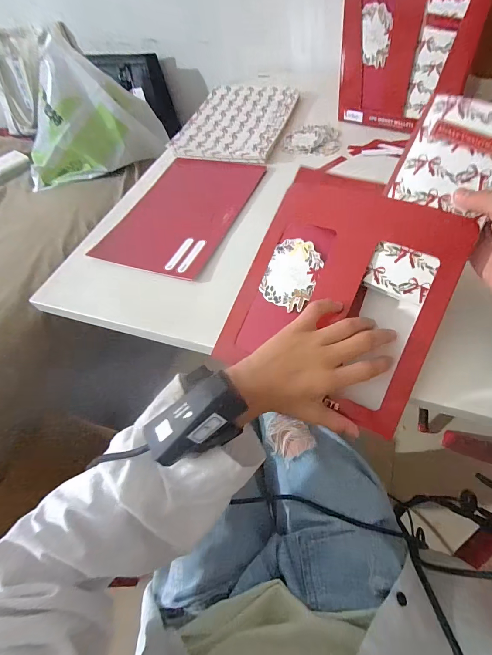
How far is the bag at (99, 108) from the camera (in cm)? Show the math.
Edges: (54, 27), (54, 187)
Physical size ~ 35.1 cm
Apparent size = 187 - 27 = 160 px
Focal length ~ 320 px
Distance = focal length * physical size / apparent size = 320 * 35.1 / 160 = 70.2 cm
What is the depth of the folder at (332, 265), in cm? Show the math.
Edges: (452, 213), (361, 427)
Physical size ~ 23.2 cm
Apparent size = sqrt((452 - 361)**2 + (427 - 213)**2) = 233 px
Distance = focal length * physical size / apparent size = 320 * 23.2 / 233 = 31.9 cm
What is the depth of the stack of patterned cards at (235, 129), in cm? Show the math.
Edges: (169, 147), (298, 92)
Physical size ~ 26.4 cm
Apparent size = sqrt((298 - 169)**2 + (147 - 92)**2) = 140 px
Distance = focal length * physical size / apparent size = 320 * 26.4 / 140 = 60.3 cm
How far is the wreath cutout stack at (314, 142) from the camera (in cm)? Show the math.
Edges: (281, 141), (340, 141)
Physical size ~ 10.3 cm
Apparent size = 340 - 281 = 59 px
Distance = focal length * physical size / apparent size = 320 * 10.3 / 59 = 55.9 cm
